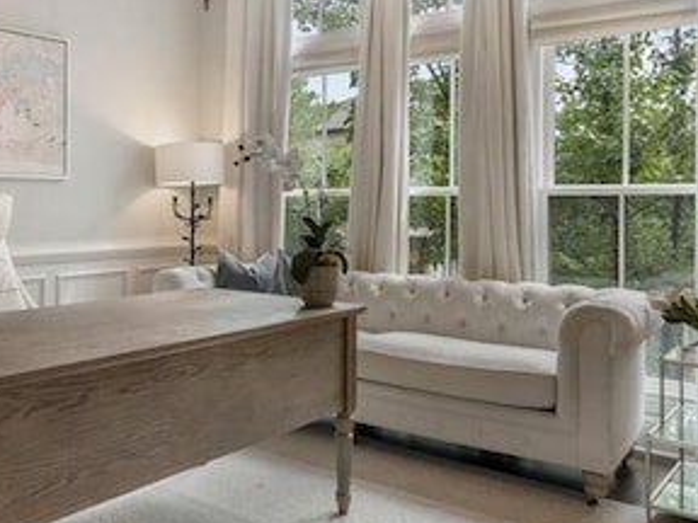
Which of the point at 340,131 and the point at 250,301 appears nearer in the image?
the point at 250,301

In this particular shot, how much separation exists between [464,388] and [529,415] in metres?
0.26

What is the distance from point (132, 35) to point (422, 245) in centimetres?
228

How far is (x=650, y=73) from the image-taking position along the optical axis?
3717 mm

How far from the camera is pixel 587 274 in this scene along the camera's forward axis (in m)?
3.95

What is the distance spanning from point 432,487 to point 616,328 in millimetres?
926

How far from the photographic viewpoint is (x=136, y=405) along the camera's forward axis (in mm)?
1806

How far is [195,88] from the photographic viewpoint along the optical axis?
194 inches

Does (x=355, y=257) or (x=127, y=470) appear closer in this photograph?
(x=127, y=470)

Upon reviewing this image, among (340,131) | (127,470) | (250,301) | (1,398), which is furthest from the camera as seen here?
(340,131)

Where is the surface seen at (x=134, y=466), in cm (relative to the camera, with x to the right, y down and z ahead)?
(-56, 53, 180)

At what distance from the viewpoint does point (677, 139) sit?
145 inches

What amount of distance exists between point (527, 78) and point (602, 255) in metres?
0.96

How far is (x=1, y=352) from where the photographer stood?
1.62m

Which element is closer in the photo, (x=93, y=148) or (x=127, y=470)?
(x=127, y=470)

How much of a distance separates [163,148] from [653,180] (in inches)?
105

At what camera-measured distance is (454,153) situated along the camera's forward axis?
4210mm

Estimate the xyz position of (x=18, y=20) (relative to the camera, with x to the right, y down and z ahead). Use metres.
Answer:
(-1.86, -1.36, 3.63)

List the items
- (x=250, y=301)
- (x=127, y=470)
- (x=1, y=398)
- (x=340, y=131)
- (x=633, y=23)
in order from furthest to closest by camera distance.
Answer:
(x=340, y=131), (x=633, y=23), (x=250, y=301), (x=127, y=470), (x=1, y=398)

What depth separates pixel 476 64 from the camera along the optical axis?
391 centimetres

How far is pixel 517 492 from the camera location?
3045 millimetres

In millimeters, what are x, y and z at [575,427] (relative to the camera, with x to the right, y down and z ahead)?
(821, 619, 3043)

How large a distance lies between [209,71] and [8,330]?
343 cm
